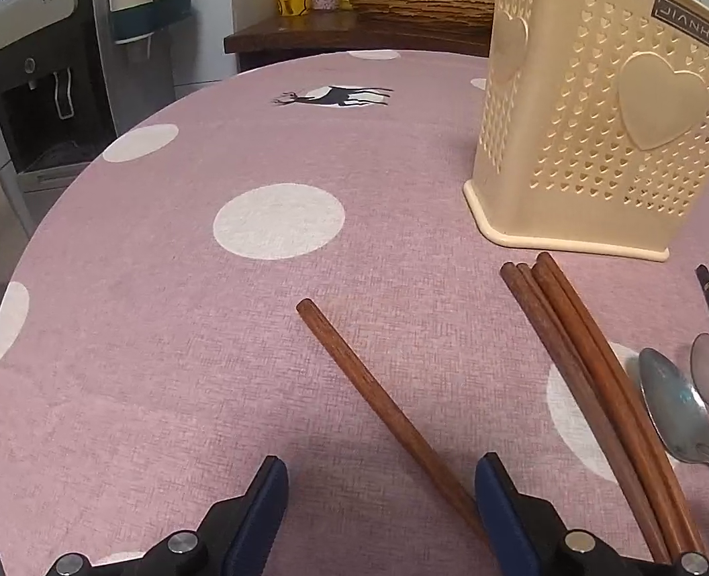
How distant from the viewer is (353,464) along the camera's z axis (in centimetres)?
12.3

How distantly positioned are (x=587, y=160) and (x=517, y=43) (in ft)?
0.209

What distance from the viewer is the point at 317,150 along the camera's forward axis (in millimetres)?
273

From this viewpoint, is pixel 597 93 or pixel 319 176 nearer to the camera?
pixel 597 93

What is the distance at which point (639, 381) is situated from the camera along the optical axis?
0.475ft

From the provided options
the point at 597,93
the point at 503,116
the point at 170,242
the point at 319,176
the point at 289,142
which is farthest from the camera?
the point at 289,142

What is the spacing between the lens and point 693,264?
0.684 ft

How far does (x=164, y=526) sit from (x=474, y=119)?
35.6 cm

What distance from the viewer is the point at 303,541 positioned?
0.345 ft

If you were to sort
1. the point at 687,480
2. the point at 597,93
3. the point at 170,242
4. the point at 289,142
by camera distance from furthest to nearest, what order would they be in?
the point at 289,142
the point at 170,242
the point at 597,93
the point at 687,480

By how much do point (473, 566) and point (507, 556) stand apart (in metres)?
0.034

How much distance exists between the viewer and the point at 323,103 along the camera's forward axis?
0.344 m

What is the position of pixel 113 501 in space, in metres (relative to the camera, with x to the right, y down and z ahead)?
(-0.085, 0.069, 0.110)

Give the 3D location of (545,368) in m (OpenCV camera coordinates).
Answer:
(0.076, 0.030, 0.150)

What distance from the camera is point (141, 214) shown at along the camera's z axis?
22.7 centimetres

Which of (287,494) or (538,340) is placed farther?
(538,340)

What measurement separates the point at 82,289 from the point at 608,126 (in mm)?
265

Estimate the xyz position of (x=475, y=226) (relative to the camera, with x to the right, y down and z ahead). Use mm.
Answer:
(64, -34, 214)

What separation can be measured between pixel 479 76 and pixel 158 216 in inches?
15.91

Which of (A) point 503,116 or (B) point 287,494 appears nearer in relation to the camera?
(B) point 287,494

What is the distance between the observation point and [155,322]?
0.544 ft

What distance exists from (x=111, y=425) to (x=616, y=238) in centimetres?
26.2

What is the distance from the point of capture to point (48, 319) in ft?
0.553
